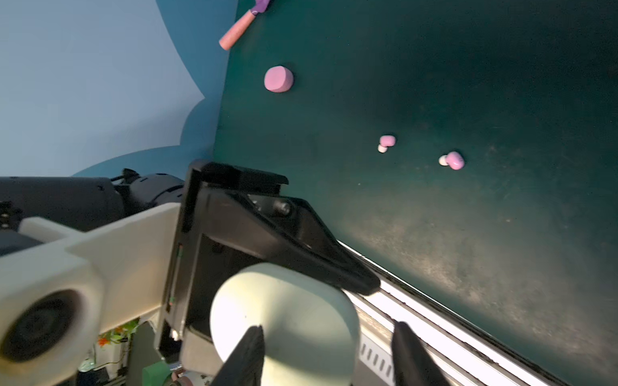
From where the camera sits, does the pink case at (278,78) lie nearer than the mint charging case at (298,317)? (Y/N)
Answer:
N
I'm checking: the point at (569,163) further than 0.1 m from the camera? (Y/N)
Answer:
Y
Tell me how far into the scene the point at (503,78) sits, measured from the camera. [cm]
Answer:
Around 29.3 cm
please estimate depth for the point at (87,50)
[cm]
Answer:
Around 50.9 cm
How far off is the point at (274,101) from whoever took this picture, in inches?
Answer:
Around 21.4 in
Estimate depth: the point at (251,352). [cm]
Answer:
Around 8.2 cm
